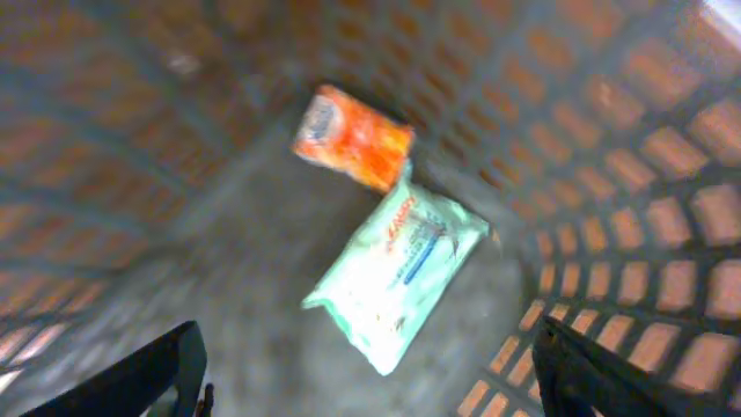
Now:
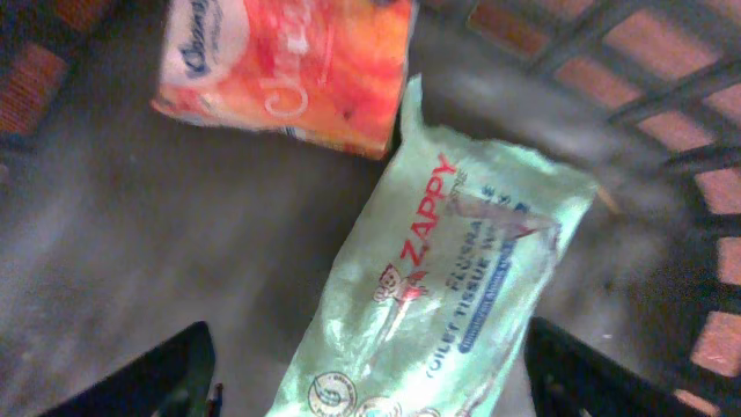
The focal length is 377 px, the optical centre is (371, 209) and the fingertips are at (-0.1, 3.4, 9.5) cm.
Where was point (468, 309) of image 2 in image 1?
[410, 264]
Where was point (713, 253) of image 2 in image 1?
[539, 274]
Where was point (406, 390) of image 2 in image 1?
[375, 298]
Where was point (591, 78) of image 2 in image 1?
[490, 178]
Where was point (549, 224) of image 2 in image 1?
[455, 234]
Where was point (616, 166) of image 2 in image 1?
[503, 224]
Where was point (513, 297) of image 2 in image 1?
[433, 267]
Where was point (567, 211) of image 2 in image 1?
[468, 236]
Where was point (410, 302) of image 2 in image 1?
[385, 255]
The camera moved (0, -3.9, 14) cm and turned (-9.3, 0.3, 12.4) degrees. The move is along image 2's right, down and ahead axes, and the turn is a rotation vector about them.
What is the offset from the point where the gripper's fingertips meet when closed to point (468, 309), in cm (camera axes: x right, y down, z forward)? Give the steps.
Match in image 1: (410, 264)
Lens distortion: small
Corrected for the turn = (410, 264) rotated by (9.3, -0.3, -12.4) degrees = (412, 194)
Disparity in y = 194 - 309 = -115 px
Pixels from centre = 194 - 209 = -15 px
Depth = (focal length × move down - pixels from centre × move ahead) / disparity = (377 × (-3.9) - (-15) × 14) / (-115) = (-1470.3 - (-210)) / (-115) = -1260.3 / (-115) = 11.0 cm
Right of the camera = (x - centre x) × depth / focal length = (468 - 371) × 11.0 / 377 = 2.8 cm
Down from the camera = (y - centre y) × depth / focal length = (309 - 209) × 11.0 / 377 = 2.9 cm
Offset = (right, down, depth) - fingertips = (2.8, 2.9, 11.0) - (-0.1, 3.4, 9.5) = (2.9, -0.5, 1.5) cm
Is that point where the fingertips would close? no
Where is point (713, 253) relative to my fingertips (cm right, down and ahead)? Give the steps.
Match in image 1: (539, 274)
Lens distortion: small
Corrected for the turn = (539, 274) rotated by (9.3, -0.3, -12.4) degrees = (539, 176)
Disparity in x = 539 - 713 = -174 px
Pixels from centre = 539 - 371 = 168 px
Depth = (focal length × move right - pixels from centre × move ahead) / disparity = (377 × 0 - 168 × 14) / (-174) = (0 - 2352) / (-174) = -2352 / (-174) = 13.5 cm
Right of the camera ≈ 12.4 cm
Down from the camera ≈ 1.6 cm
Offset = (right, down, depth) - fingertips = (12.4, 1.6, 13.5) - (-0.1, 3.4, 9.5) = (12.5, -1.8, 4.0) cm
Is that point where the fingertips would close? no
